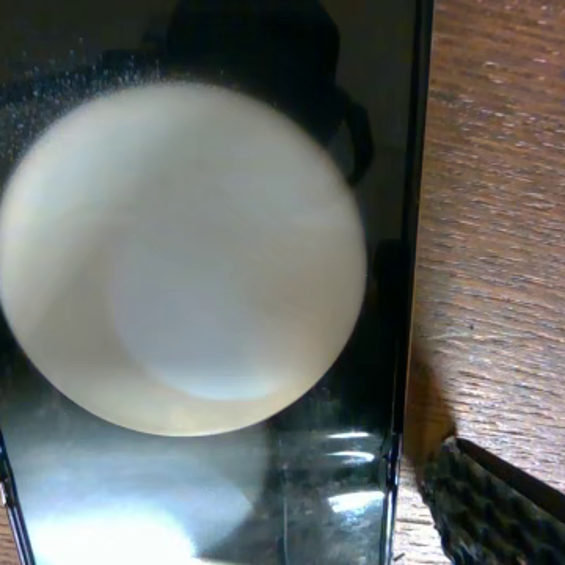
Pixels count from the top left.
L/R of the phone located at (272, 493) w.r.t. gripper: right
